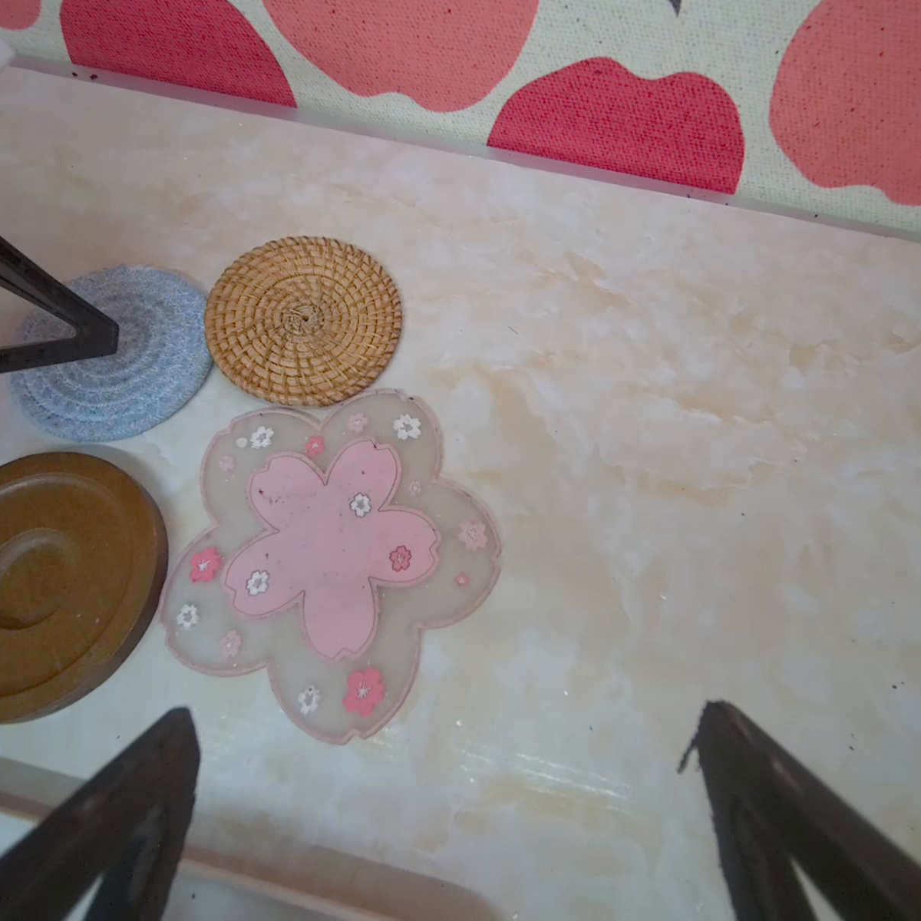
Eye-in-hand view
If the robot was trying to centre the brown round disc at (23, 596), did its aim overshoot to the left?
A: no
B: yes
A
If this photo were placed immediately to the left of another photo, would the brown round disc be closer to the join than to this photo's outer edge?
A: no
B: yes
A
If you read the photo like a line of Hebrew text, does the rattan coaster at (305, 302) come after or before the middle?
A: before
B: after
B
